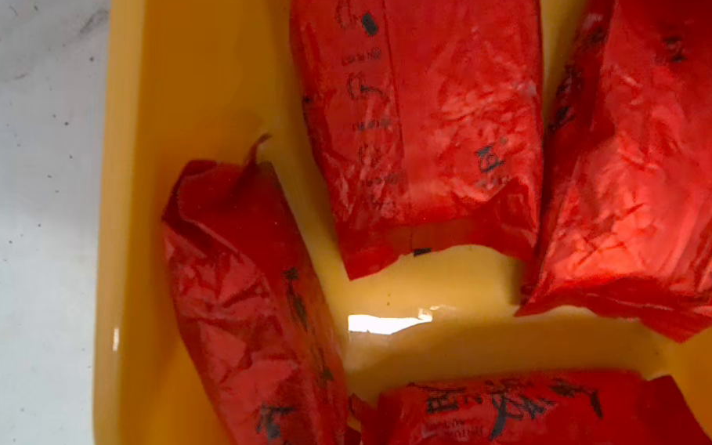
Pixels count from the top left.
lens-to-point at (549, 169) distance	0.14 metres
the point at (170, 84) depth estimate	0.10 metres
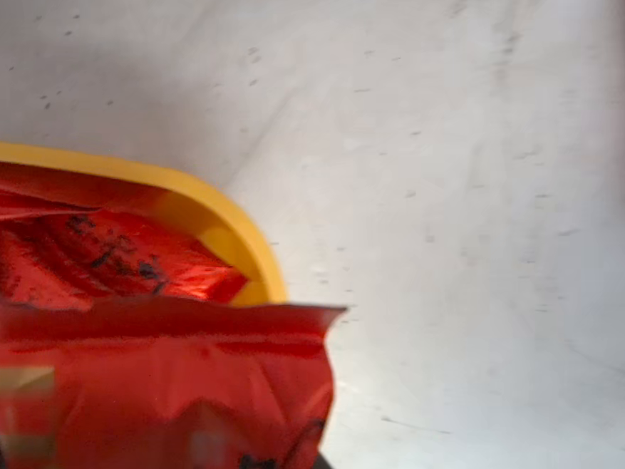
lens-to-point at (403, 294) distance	0.24 metres
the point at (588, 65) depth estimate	0.24 metres
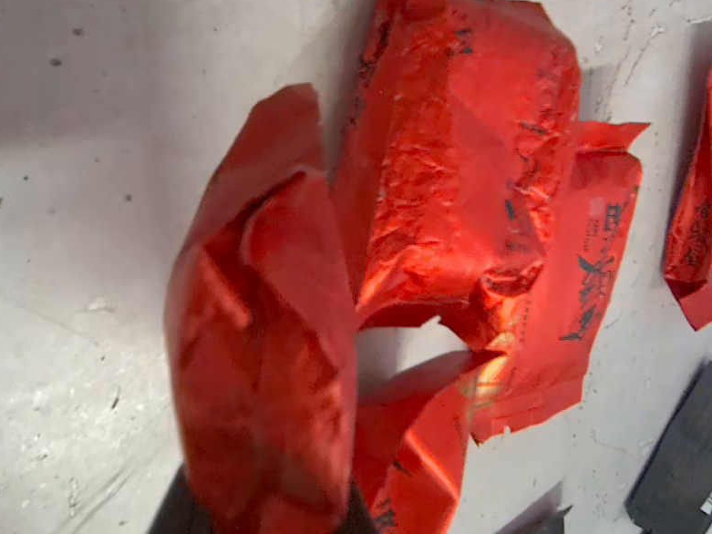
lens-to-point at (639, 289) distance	0.27 metres
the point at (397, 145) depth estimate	0.14 metres
